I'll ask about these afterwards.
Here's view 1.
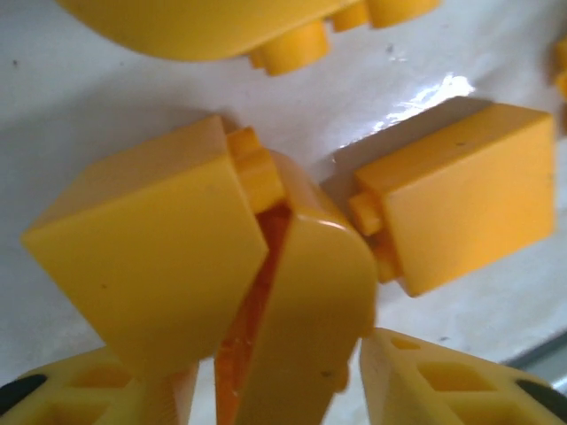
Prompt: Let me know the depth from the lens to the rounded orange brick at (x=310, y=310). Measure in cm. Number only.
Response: 5.7

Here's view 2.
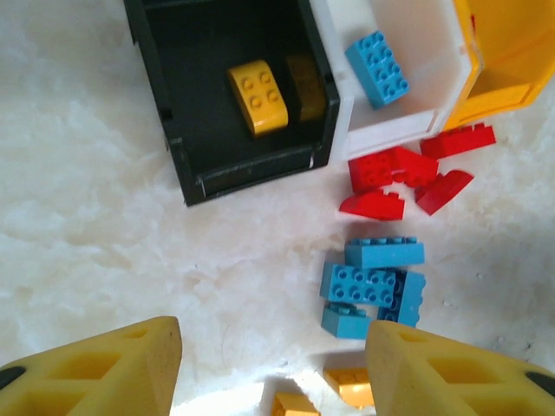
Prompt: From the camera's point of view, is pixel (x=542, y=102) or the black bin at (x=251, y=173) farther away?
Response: pixel (x=542, y=102)

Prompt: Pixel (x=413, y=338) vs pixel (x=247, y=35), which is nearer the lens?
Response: pixel (x=413, y=338)

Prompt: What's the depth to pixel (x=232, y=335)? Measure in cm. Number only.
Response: 28.9

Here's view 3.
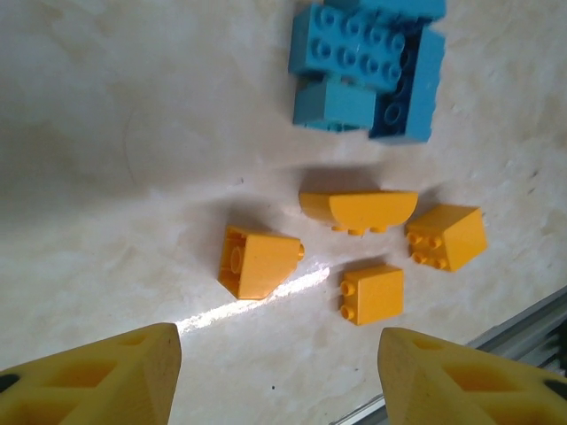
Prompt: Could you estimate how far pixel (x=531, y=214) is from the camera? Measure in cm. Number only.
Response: 31.8

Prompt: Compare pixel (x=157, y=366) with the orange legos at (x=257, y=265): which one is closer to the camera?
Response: pixel (x=157, y=366)

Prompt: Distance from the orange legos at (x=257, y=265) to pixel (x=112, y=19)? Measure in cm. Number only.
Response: 12.8

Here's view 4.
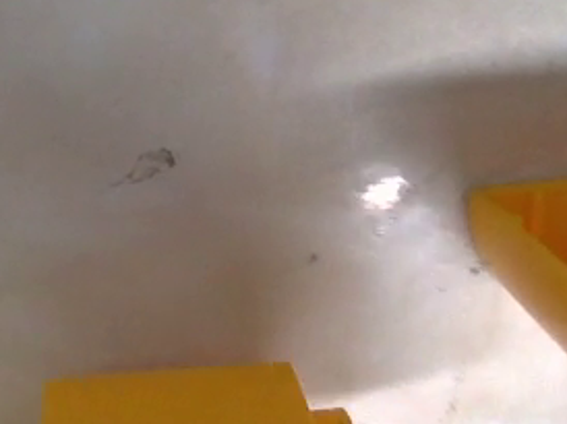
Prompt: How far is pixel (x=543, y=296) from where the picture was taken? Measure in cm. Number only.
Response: 8.7

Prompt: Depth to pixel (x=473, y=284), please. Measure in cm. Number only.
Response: 10.6

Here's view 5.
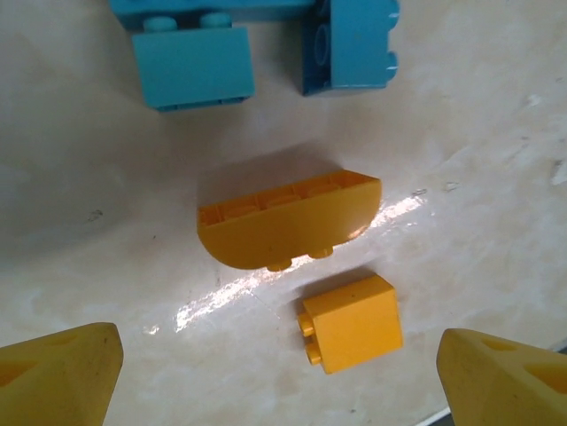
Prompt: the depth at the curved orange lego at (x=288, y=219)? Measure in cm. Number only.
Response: 11.4

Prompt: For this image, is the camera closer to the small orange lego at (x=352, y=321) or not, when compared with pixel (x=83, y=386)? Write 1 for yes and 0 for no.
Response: 0

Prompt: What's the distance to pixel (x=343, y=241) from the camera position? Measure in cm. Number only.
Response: 12.1

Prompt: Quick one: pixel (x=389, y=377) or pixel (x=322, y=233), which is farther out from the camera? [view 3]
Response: pixel (x=322, y=233)

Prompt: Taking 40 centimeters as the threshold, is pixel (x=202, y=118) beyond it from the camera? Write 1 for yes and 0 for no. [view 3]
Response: 0

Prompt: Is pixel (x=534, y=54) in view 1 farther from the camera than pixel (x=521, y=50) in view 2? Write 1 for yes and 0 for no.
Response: 0

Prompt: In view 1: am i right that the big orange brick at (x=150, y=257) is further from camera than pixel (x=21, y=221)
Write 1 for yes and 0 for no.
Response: 0

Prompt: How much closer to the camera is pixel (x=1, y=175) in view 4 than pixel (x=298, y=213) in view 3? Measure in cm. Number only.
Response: 12.1

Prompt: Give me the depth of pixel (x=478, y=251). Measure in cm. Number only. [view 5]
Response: 17.4

